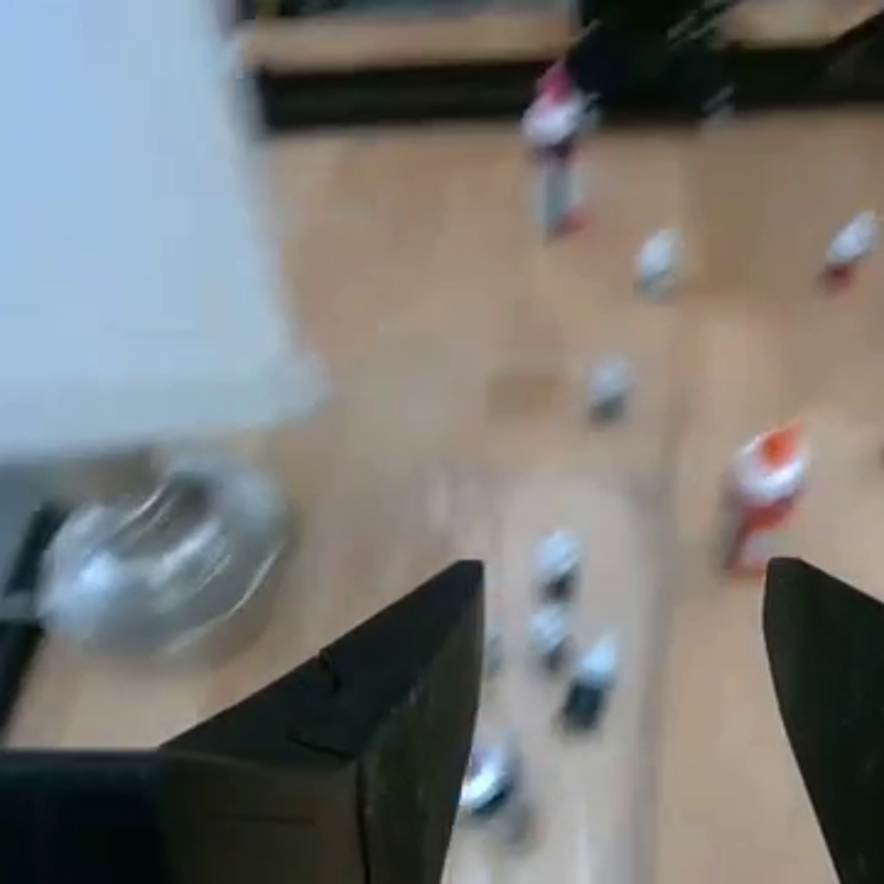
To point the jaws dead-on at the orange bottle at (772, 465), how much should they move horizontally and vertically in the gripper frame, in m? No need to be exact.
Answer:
0.09 metres to the right, 0.07 metres down.
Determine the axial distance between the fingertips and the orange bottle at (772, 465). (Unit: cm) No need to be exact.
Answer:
About 24 centimetres.
